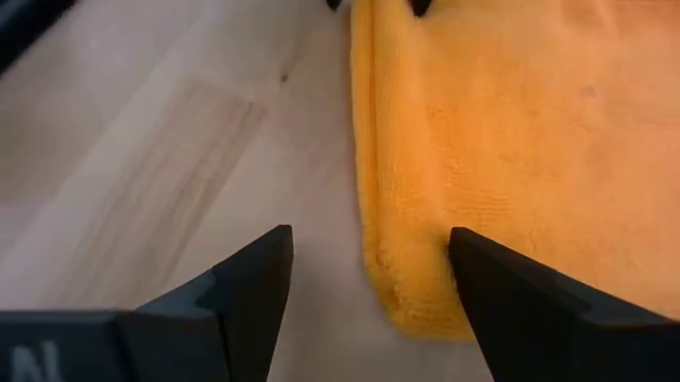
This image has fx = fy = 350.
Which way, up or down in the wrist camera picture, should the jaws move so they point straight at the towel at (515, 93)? up
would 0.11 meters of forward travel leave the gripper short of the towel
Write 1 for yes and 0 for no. 0
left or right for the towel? right
